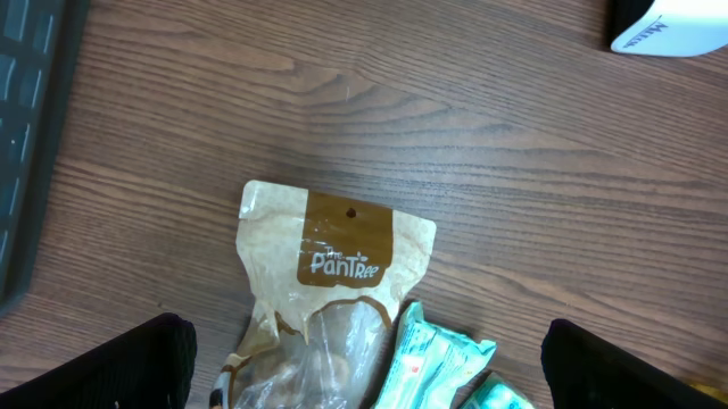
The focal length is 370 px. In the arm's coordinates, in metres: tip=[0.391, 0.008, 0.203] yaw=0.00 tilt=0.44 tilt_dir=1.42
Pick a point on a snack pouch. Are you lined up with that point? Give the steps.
Snack pouch: pixel (334, 250)
Going straight down, the gripper lands at: (346, 250)
Error right in the picture ≈ -0.008 m
Error up in the picture ≈ 0.000 m
Picture right, in the arm's axes = (cos(yaw), sin(yaw)) = (cos(0.00), sin(0.00)) = (1.000, 0.000)
Picture up, in the arm's axes = (-sin(yaw), cos(yaw)) = (0.000, 1.000)
Move = error right · picture right + error up · picture up = -0.008 · (1.000, 0.000) + 0.000 · (0.000, 1.000) = (-0.008, 0.000) m
Target = tip + move = (0.391, 0.008) + (-0.008, 0.000) = (0.383, 0.008) m
Length of the move = √((-0.008)² + 0.000²) = 0.008 m
Lined up (within 0.02 m)? 0.008 < 0.02, so yes
